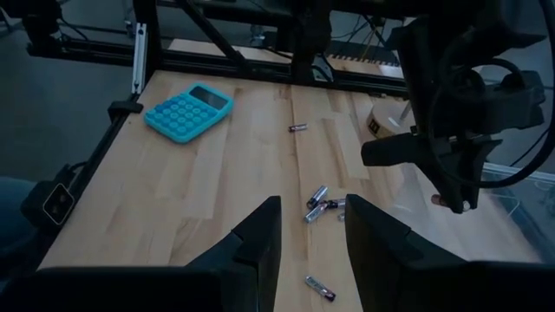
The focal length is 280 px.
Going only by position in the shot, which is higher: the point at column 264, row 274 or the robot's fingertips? In the shot, the robot's fingertips appear higher than the point at column 264, row 274.
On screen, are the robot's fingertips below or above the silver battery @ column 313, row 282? In the picture, the robot's fingertips are above the silver battery @ column 313, row 282.
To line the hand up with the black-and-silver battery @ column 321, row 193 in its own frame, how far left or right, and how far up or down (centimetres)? Go 5.6 cm right and 16.6 cm down.
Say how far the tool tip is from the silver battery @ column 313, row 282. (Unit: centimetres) About 30.0 cm from the silver battery @ column 313, row 282.
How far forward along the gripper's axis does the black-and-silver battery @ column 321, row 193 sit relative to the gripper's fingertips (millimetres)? The black-and-silver battery @ column 321, row 193: 324 mm.
